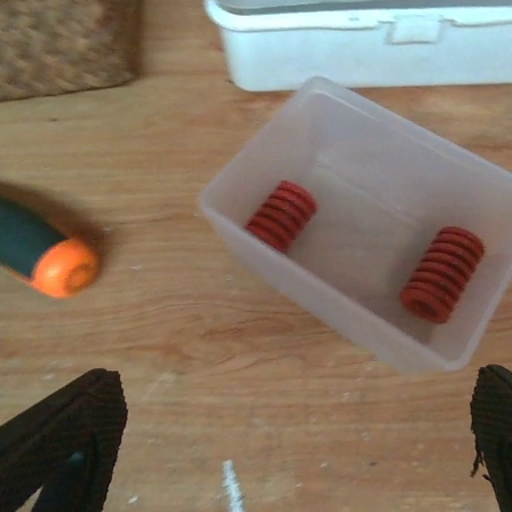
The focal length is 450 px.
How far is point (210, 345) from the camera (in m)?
0.257
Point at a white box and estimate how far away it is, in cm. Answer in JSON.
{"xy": [505, 37], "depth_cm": 30.2}
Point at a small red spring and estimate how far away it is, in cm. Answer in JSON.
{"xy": [439, 280], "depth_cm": 24.2}
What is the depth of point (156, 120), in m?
0.332
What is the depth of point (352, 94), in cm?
25.3
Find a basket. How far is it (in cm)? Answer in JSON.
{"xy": [28, 40], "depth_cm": 28.6}
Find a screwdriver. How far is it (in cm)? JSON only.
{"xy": [53, 261], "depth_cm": 23.9}
